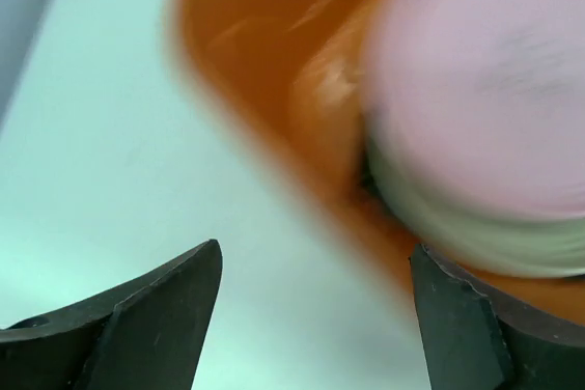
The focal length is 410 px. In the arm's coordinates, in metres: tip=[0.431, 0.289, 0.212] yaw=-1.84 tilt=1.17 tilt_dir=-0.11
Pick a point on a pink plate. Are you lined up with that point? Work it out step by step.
Pink plate: pixel (519, 78)
Spot straight below the gripper: (408, 287)
Offset right in the picture ≈ 0.085 m
Offset up in the picture ≈ 0.109 m
Picture right, in the arm's axes = (cos(yaw), sin(yaw)) = (cos(-1.84), sin(-1.84)) = (-0.266, -0.964)
Picture up, in the arm's axes = (-sin(yaw), cos(yaw)) = (0.964, -0.266)
Move = offset right × picture right + offset up × picture up = 0.085 × (-0.266, -0.964) + 0.109 × (0.964, -0.266) = (0.082, -0.111) m
Target = tip + move = (0.431, 0.289) + (0.082, -0.111) = (0.513, 0.178) m
Length of the move = √(0.082² + (-0.111)²) = 0.138 m
Lined up (within 0.02 m)? 0.138 ≥ 0.02, so no
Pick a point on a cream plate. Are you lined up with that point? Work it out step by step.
Cream plate: pixel (519, 235)
Spot straight below the gripper: (408, 287)
Offset right in the picture ≈ 0.078 m
Offset up in the picture ≈ 0.023 m
Picture right, in the arm's axes = (cos(yaw), sin(yaw)) = (cos(-1.84), sin(-1.84)) = (-0.266, -0.964)
Picture up, in the arm's axes = (-sin(yaw), cos(yaw)) = (0.964, -0.266)
Move = offset right × picture right + offset up × picture up = 0.078 × (-0.266, -0.964) + 0.023 × (0.964, -0.266) = (0.001, -0.081) m
Target = tip + move = (0.431, 0.289) + (0.001, -0.081) = (0.432, 0.208) m
Length of the move = √(0.001² + (-0.081)²) = 0.081 m
Lined up (within 0.02 m)? 0.081 ≥ 0.02, so no
